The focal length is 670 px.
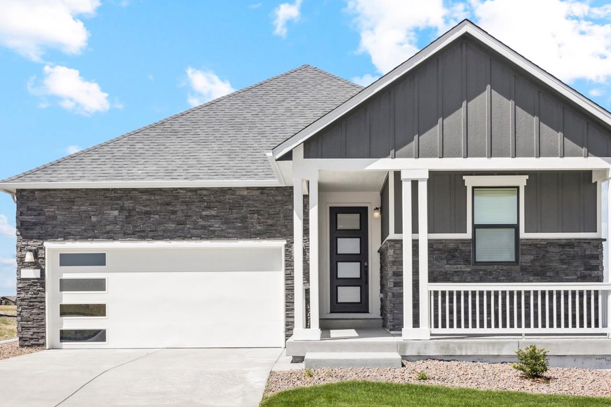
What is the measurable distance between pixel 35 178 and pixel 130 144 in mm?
2222

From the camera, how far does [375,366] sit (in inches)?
400

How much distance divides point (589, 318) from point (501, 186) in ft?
9.82

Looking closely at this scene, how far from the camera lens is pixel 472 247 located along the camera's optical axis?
12.3 meters

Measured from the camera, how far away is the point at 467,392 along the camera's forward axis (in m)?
8.93

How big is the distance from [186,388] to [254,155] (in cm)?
640

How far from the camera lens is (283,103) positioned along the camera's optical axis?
16.8 metres

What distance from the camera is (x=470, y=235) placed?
12.3 metres

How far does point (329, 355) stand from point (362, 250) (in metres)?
4.49

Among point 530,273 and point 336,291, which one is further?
point 336,291

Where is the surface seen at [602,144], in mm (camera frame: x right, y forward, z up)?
(4928, 11004, 987)

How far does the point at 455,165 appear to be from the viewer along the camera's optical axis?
1090cm

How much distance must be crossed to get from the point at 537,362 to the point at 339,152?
4464 millimetres

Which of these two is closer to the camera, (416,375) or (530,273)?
(416,375)

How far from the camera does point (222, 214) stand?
13971 mm

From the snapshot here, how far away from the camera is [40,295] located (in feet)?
46.9

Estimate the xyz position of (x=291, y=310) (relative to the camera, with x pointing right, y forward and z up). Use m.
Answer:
(-0.28, 13.81, -2.20)

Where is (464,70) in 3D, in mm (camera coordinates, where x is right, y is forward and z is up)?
(2632, 11058, 2195)

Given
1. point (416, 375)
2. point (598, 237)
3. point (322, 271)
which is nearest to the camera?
point (416, 375)

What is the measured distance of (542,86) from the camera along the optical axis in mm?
10961

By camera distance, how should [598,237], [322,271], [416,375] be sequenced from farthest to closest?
1. [322,271]
2. [598,237]
3. [416,375]

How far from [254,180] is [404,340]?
4798 millimetres

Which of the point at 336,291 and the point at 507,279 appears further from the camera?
the point at 336,291
